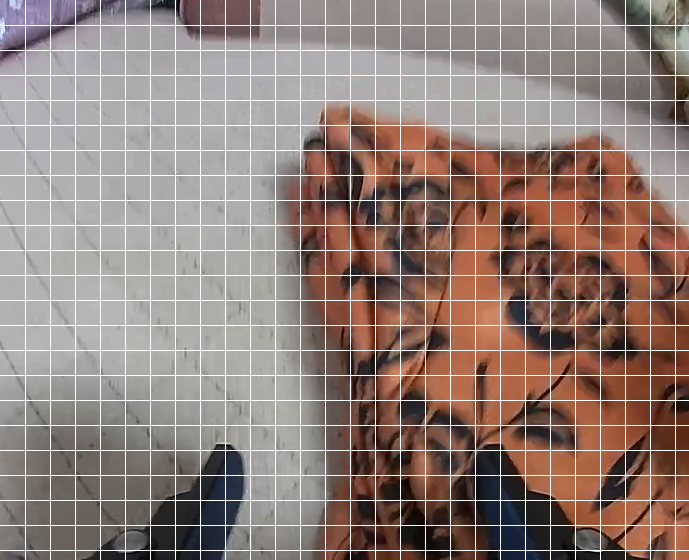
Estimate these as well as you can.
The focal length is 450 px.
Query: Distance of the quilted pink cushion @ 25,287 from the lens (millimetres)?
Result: approximately 198 mm
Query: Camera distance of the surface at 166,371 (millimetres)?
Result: approximately 180 mm
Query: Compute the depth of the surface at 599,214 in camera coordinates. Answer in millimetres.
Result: approximately 229 mm
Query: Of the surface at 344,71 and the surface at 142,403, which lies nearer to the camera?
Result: the surface at 142,403
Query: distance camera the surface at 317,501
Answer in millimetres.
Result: approximately 151 mm
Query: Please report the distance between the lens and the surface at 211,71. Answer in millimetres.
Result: approximately 392 mm
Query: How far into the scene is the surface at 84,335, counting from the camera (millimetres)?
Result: approximately 185 mm
